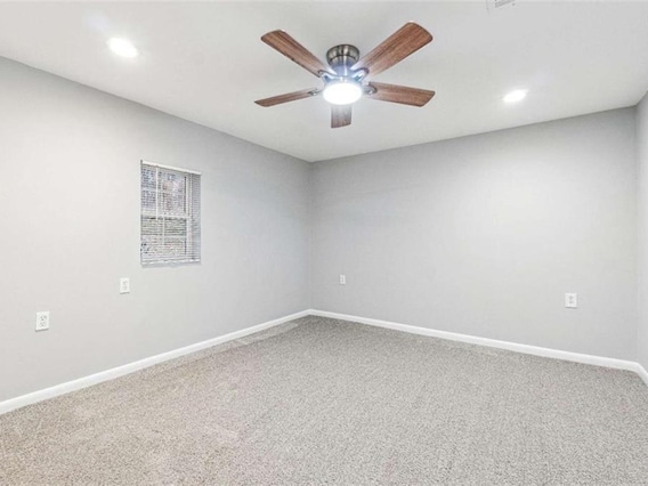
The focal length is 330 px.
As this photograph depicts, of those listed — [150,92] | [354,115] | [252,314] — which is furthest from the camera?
[252,314]

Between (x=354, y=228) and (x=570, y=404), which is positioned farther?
(x=354, y=228)

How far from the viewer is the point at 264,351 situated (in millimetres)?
3362

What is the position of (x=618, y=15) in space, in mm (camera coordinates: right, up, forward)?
(1529, 1184, 1812)

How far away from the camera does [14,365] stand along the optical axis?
2135 mm

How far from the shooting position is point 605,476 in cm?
169

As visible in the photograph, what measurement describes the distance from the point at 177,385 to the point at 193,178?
194 centimetres

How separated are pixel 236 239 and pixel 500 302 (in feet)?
9.68

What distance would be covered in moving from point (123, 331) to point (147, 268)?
56cm

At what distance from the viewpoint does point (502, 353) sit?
11.3 ft

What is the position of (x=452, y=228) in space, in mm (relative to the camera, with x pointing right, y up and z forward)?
(1468, 163, 3920)

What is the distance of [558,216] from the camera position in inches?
132

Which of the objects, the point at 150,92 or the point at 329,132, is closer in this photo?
the point at 150,92

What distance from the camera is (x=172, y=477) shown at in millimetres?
1569

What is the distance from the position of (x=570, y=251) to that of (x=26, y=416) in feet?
14.9

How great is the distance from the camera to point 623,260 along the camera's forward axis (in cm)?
311

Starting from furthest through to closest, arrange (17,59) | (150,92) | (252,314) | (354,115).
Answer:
1. (252,314)
2. (354,115)
3. (150,92)
4. (17,59)

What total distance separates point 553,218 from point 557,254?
0.36 metres

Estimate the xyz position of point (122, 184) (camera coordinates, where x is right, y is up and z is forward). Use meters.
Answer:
(-1.70, 0.49, 2.74)

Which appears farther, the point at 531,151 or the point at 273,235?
the point at 273,235

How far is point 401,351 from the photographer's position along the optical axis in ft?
11.3

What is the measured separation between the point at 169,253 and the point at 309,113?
1873 mm

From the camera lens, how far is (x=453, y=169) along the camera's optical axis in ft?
12.8
